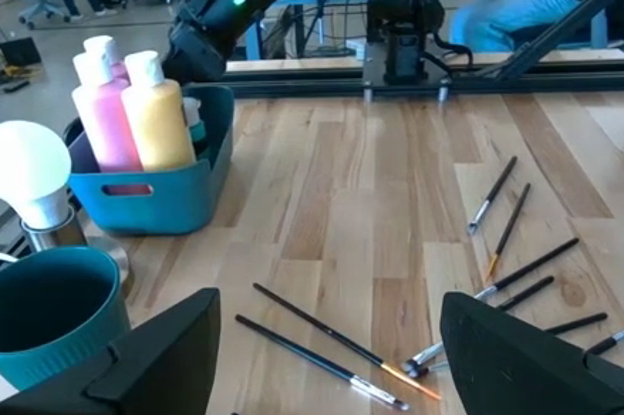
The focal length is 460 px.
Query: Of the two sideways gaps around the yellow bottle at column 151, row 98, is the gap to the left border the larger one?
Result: No.
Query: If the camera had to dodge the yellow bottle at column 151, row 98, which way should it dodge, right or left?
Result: Right.
